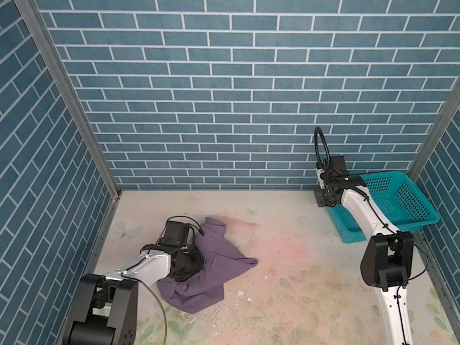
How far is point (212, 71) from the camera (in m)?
0.901
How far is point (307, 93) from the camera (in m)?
0.952
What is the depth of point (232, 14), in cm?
78.1
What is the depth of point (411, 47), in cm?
85.1
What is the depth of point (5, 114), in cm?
70.7
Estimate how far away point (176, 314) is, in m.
0.906
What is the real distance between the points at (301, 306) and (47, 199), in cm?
79.8
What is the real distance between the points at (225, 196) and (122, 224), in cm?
40.2
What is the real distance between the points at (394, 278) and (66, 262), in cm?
92.8
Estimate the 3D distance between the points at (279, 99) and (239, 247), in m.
0.507
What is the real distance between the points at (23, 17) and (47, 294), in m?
0.725
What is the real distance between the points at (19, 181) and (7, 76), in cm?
24.8
